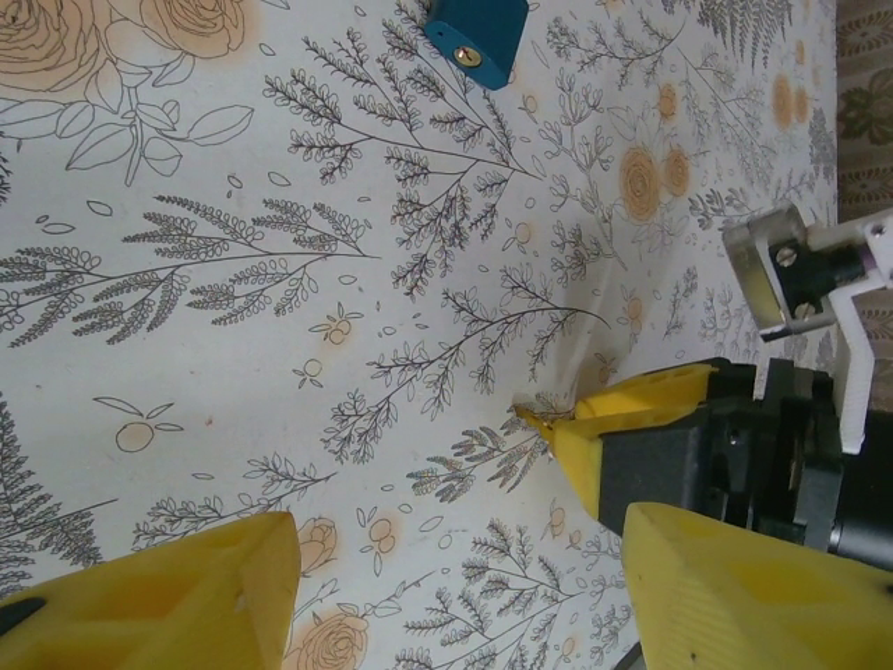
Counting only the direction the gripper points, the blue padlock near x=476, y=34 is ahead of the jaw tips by 149 millimetres.
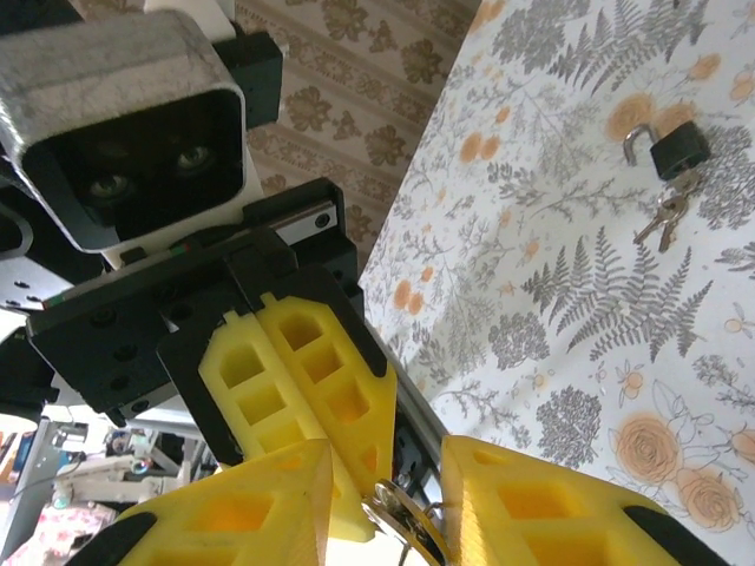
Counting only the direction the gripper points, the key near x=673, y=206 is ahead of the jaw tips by 234 millimetres.
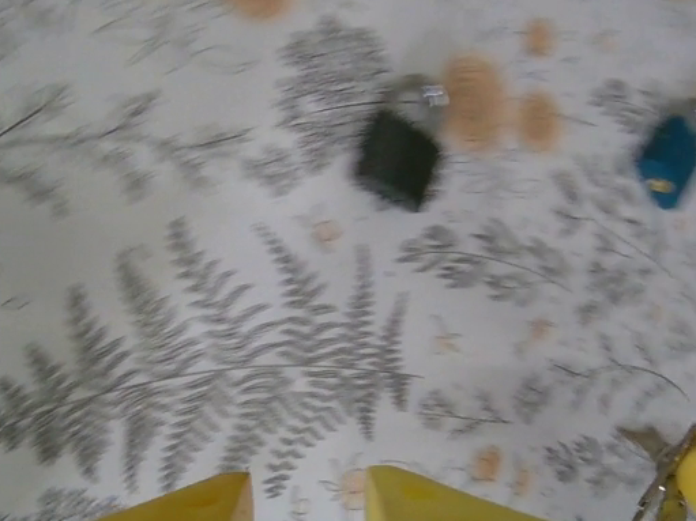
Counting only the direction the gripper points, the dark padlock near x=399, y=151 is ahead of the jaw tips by 133 millimetres.
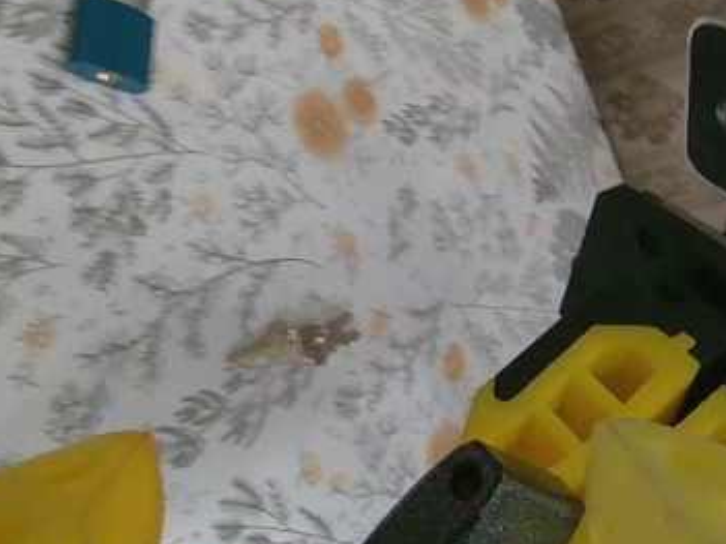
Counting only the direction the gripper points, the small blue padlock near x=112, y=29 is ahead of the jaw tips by 266 millimetres.
